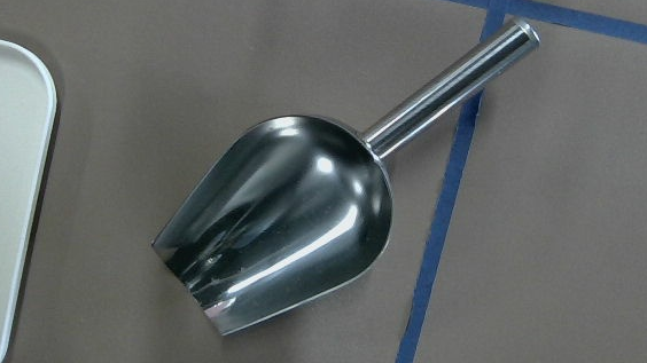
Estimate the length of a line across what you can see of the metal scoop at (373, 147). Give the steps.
True span ≈ 22.8 cm
Edges: (192, 291), (528, 25)
Apparent span = √((528 - 192)² + (291 - 25)²) = 429 px
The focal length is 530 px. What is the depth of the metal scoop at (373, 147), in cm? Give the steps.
Depth = focal length · true span / apparent span = 530 · 22.8 / 429 = 28.2 cm
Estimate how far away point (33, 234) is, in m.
0.332
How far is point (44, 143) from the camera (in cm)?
31.6
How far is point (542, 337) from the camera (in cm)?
31.0
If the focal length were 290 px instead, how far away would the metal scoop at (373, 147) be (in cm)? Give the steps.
Depth = focal length · true span / apparent span = 290 · 22.8 / 429 = 15.4 cm
